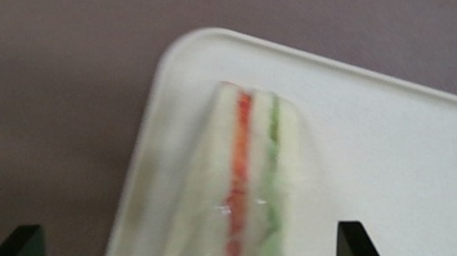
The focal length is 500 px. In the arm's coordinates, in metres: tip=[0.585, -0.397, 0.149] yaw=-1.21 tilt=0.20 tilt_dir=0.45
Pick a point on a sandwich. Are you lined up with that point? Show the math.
Sandwich: at (237, 241)
Where the gripper would land: (238, 164)
Offset right in the image ≈ -0.001 m
Offset up in the image ≈ -0.043 m
Image right, in the arm's axes = (cos(yaw), sin(yaw)) = (cos(-1.21), sin(-1.21)) = (0.353, -0.936)
Image up, in the arm's axes = (-sin(yaw), cos(yaw)) = (0.936, 0.353)
Move = offset right · image right + offset up · image up = -0.001 · (0.353, -0.936) + (-0.043) · (0.936, 0.353) = (-0.041, -0.014) m
New position = tip + move = (0.585, -0.397) + (-0.041, -0.014) = (0.544, -0.411) m
Length of the move = √((-0.041)² + (-0.014)²) = 0.043 m
Lined up (within 0.02 m)? 0.043 ≥ 0.02, so no
